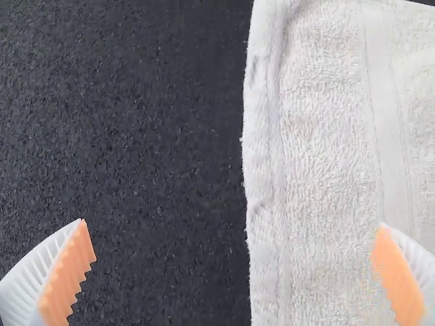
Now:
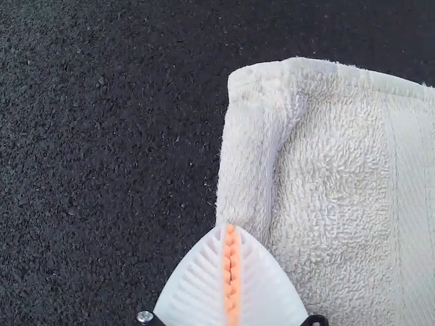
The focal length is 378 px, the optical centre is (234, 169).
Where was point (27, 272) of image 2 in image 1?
[119, 101]
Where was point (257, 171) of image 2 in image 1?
[271, 37]
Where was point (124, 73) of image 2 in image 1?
out of view
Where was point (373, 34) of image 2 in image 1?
out of view
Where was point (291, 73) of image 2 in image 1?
out of view
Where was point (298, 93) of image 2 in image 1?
out of view
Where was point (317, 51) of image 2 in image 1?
out of view
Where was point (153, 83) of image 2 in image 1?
out of view
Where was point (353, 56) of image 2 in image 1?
out of view
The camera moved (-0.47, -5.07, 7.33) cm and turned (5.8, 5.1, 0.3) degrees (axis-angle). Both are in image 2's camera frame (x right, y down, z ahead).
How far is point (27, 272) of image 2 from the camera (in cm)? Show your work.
Match in image 1: (119, 101)
Lens distortion: too large to triangulate
Depth ≈ 10.3 cm
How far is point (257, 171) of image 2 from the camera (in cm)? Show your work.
Match in image 1: (271, 37)
Lens distortion: too large to triangulate
Depth ≈ 11.9 cm
